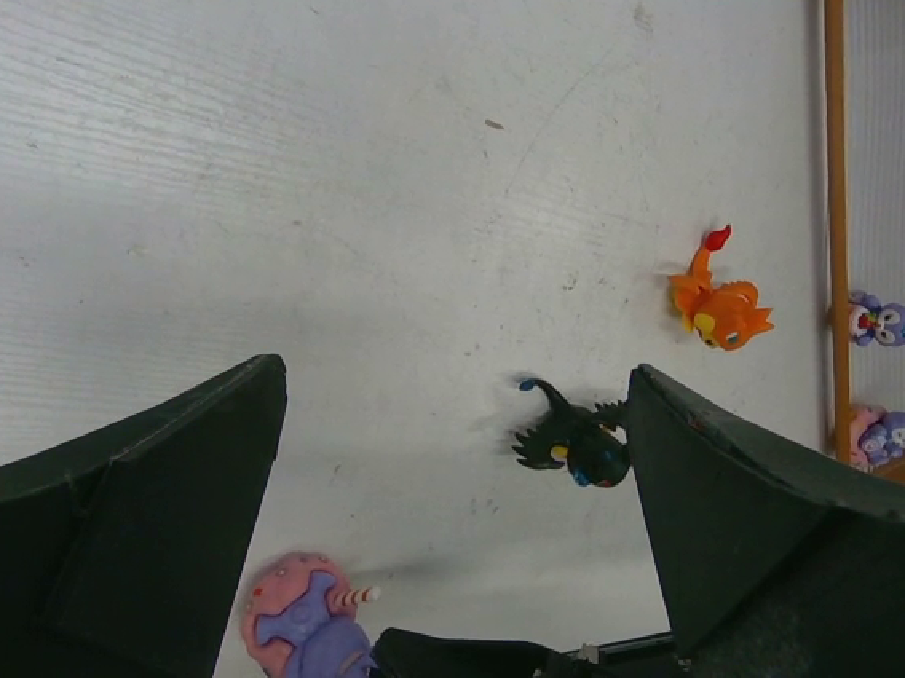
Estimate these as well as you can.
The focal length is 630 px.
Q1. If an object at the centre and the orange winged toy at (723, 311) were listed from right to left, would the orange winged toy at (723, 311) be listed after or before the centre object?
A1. Before

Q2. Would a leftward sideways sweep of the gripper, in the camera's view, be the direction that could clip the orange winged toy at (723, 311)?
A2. No

